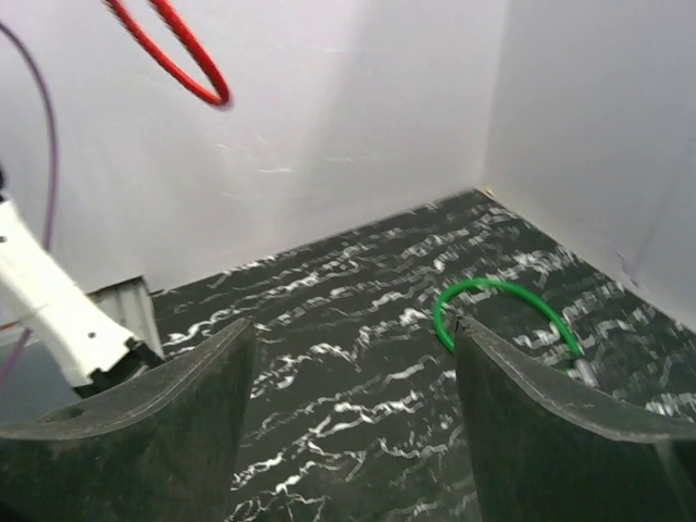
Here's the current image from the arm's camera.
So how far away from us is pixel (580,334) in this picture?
Approx. 27.2 inches

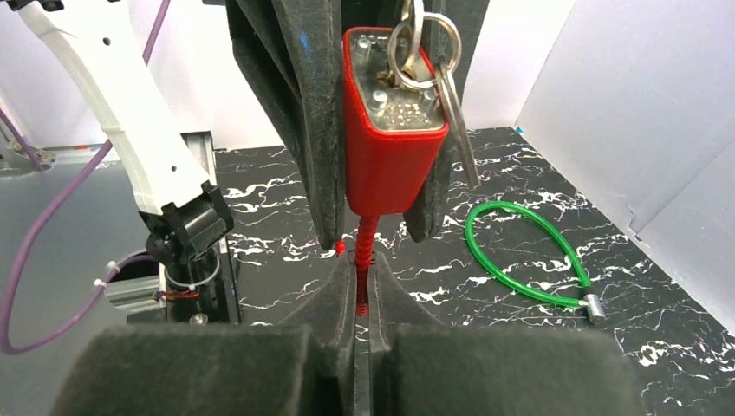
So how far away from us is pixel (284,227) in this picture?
Approx. 23.0 inches

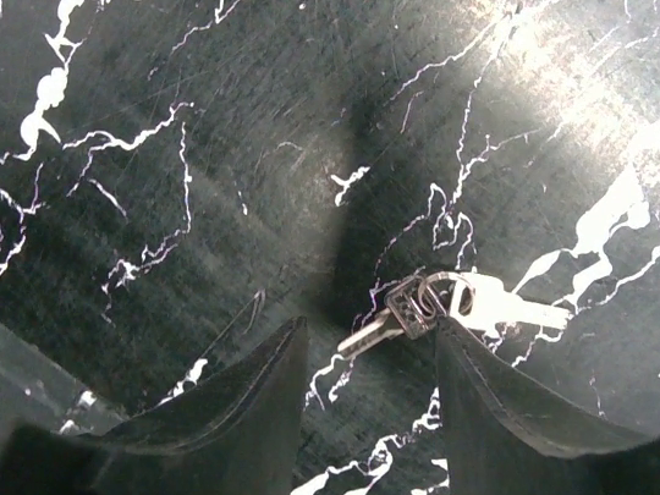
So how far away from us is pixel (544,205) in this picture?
Approx. 6.4 inches

